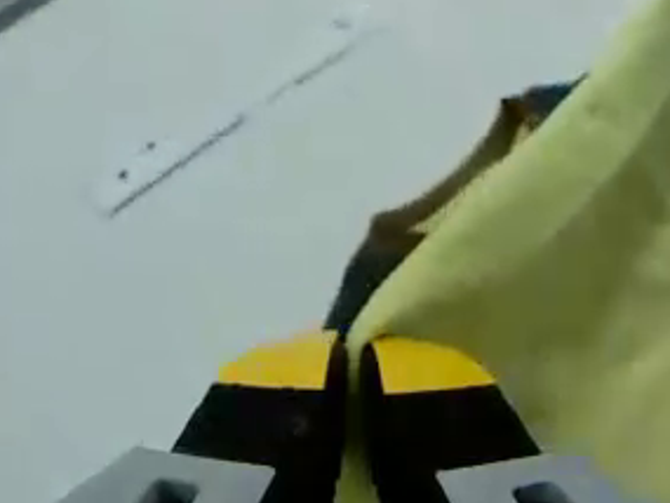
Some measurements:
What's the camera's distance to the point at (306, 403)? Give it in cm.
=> 9.2
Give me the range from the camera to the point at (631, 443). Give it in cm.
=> 17.2
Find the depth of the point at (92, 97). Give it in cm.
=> 43.9
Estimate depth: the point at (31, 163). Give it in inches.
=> 15.8
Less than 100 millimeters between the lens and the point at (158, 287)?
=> nope
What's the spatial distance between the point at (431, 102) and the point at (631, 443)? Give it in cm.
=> 24.9
